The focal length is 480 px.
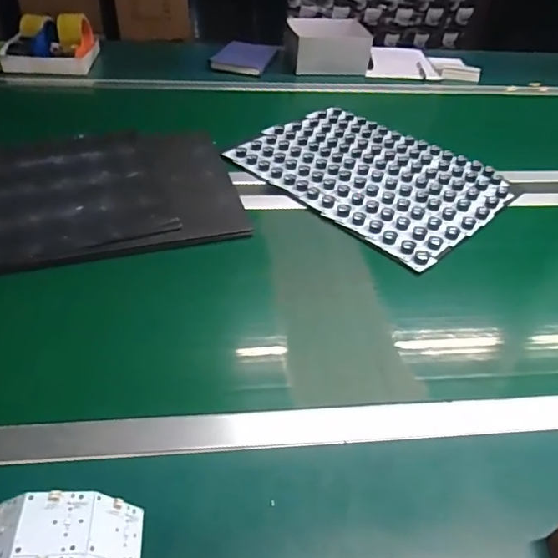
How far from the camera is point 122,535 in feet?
1.144

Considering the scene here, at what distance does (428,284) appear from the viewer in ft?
2.401

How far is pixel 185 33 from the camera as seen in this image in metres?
2.536

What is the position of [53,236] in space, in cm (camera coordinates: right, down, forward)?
(-34.0, -6.3, 72.0)

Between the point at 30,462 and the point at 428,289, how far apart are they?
56.5cm

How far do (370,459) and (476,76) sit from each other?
3.788 ft

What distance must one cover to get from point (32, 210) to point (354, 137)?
2.082ft

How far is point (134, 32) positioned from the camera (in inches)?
95.69

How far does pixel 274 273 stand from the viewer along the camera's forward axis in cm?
70.5

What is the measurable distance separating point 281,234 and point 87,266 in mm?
298

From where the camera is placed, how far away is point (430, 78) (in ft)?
4.355

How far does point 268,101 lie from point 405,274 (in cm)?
81.5

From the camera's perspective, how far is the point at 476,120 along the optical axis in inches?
51.94

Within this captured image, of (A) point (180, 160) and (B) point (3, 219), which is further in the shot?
(A) point (180, 160)

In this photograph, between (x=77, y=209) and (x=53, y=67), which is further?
(x=53, y=67)

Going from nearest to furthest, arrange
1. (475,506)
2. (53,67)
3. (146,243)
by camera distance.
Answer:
(475,506)
(146,243)
(53,67)

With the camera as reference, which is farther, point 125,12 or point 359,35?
point 125,12

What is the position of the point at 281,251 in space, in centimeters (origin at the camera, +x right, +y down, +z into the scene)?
(0.4, -4.3, 74.4)

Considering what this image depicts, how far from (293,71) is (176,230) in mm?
734

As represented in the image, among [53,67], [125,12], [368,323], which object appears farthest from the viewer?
[125,12]

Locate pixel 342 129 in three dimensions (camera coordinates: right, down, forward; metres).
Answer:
(0.134, -0.320, 1.044)

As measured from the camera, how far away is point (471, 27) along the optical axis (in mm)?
2458

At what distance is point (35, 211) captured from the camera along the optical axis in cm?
75.0
